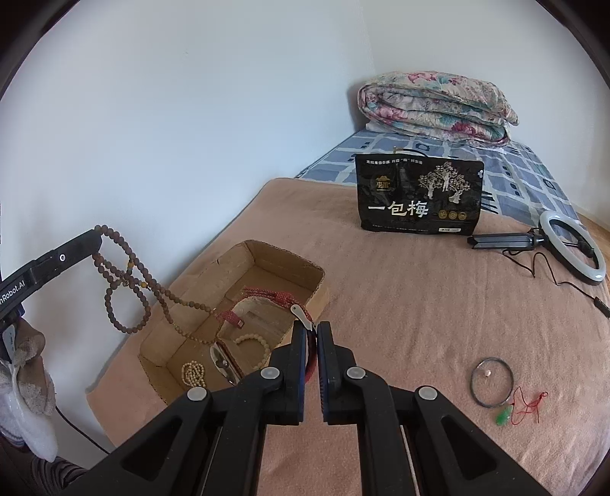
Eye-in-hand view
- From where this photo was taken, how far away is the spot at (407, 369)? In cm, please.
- 24.8 centimeters
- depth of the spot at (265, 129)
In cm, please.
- 56.2 centimeters
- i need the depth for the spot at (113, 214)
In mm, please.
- 307 millimeters
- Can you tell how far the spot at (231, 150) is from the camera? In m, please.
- 0.495 meters
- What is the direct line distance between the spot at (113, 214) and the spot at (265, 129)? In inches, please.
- 17.6 inches
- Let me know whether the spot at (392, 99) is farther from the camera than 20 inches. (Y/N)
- Y
